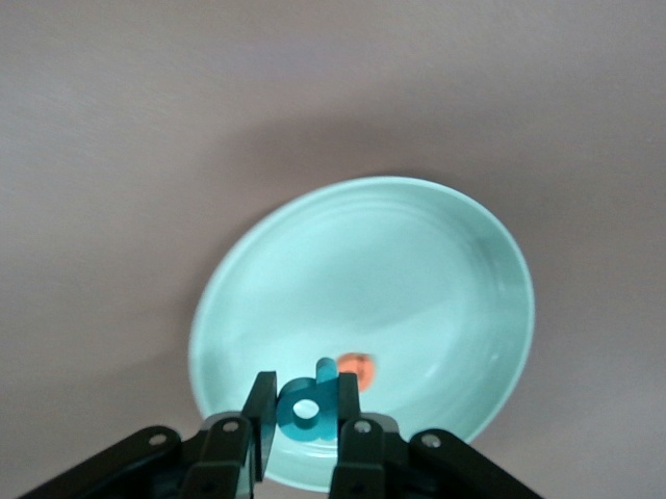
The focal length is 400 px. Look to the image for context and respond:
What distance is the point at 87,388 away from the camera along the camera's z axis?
0.228 m

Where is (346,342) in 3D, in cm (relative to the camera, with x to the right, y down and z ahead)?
(0.6, 5.6, 24.7)

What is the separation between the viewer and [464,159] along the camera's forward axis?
9.19 inches

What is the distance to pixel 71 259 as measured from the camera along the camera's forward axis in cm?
20.7

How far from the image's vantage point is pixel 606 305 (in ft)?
0.938

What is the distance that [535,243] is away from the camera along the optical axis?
10.22 inches

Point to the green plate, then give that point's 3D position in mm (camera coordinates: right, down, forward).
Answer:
[416,270], at (49, 12, 242)

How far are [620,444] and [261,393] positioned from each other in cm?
34.3

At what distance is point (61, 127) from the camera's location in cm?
18.9

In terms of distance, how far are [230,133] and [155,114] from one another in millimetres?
36

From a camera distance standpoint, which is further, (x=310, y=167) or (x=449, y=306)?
(x=449, y=306)

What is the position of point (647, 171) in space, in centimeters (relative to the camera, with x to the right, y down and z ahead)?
(20.4, -5.2, 26.0)

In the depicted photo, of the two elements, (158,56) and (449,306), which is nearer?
(158,56)

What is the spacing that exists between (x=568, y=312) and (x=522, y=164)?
0.378ft

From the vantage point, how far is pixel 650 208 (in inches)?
10.62

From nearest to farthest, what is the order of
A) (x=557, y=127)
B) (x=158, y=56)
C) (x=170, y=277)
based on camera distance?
(x=158, y=56) → (x=170, y=277) → (x=557, y=127)

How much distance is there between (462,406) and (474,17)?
0.236m

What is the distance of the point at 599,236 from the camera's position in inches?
10.55
